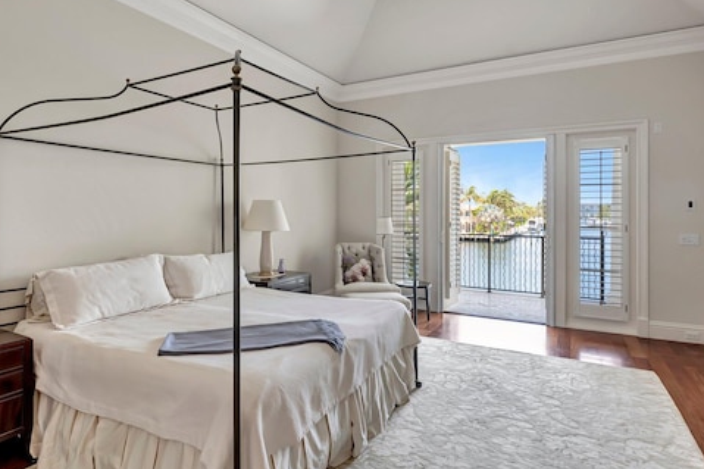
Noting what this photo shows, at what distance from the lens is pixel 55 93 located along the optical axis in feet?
10.1

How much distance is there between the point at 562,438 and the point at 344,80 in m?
5.23

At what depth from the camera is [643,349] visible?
4.72 metres

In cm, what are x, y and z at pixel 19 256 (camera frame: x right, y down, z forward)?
(-220, 14, 288)

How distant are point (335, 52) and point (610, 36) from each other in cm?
315

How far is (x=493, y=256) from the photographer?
8.48 m

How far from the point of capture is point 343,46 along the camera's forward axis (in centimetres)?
582

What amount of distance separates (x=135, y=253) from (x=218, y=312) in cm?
111

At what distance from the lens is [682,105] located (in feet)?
16.1

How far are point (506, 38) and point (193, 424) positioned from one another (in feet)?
17.4

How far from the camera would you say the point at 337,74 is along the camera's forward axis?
627 cm

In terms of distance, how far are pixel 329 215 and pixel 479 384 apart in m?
3.53

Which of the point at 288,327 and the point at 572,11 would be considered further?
the point at 572,11

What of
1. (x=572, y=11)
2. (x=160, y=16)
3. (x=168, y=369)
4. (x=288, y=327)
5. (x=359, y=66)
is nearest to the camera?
(x=168, y=369)

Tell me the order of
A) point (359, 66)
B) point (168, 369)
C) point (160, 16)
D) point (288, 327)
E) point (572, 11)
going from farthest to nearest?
1. point (359, 66)
2. point (572, 11)
3. point (160, 16)
4. point (288, 327)
5. point (168, 369)

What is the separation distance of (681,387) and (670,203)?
216 cm

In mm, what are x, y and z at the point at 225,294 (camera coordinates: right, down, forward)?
(-1083, 512, 3817)

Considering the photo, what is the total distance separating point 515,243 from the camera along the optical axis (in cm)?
832

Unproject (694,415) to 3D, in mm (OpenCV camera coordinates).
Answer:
(2298, 1214, 3192)

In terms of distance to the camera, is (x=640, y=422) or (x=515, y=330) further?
(x=515, y=330)

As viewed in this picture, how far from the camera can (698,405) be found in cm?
336

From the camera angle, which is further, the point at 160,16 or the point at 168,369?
the point at 160,16

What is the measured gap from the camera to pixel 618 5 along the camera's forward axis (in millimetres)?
4809
